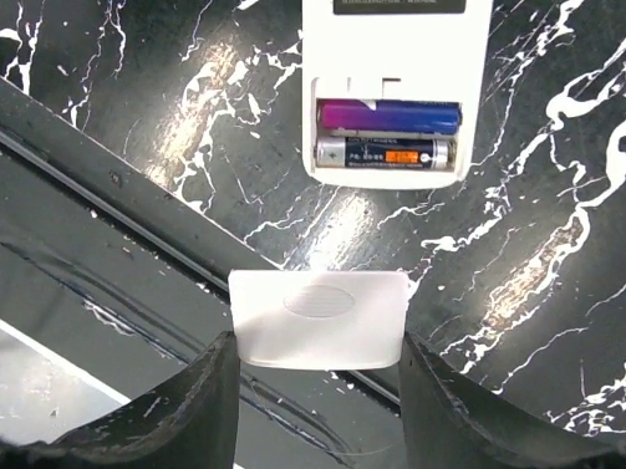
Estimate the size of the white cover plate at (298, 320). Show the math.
True span: about 4.9 cm
Edges: (233, 319), (405, 319)
Apparent span = 405 - 233 = 172 px
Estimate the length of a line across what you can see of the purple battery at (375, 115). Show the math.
True span: about 4.3 cm
Edges: (318, 113), (459, 119)
Apparent span = sqrt((459 - 318)^2 + (119 - 113)^2) = 141 px
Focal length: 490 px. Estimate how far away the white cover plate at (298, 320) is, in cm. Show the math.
Depth = focal length * true span / apparent span = 490 * 4.9 / 172 = 14.0 cm
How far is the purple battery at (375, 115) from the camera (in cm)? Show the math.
Depth = focal length * true span / apparent span = 490 * 4.3 / 141 = 14.9 cm
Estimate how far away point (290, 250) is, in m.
0.321
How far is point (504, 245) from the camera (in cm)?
30.4
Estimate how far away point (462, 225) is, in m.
0.302
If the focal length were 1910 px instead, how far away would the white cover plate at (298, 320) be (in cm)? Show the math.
Depth = focal length * true span / apparent span = 1910 * 4.9 / 172 = 54.4 cm
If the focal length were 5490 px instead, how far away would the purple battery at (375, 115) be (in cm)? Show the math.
Depth = focal length * true span / apparent span = 5490 * 4.3 / 141 = 167.4 cm
